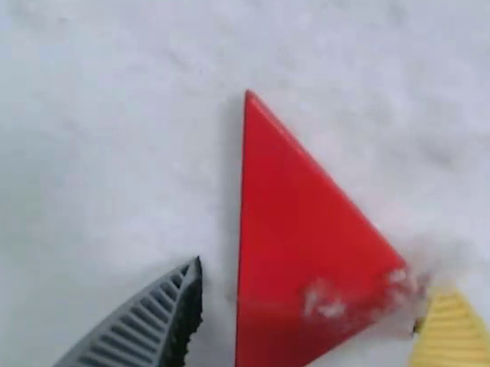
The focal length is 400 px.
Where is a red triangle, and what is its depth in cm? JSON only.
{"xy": [309, 243], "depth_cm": 10.3}
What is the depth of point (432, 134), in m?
0.097
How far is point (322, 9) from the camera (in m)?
0.090
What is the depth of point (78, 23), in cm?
9.8
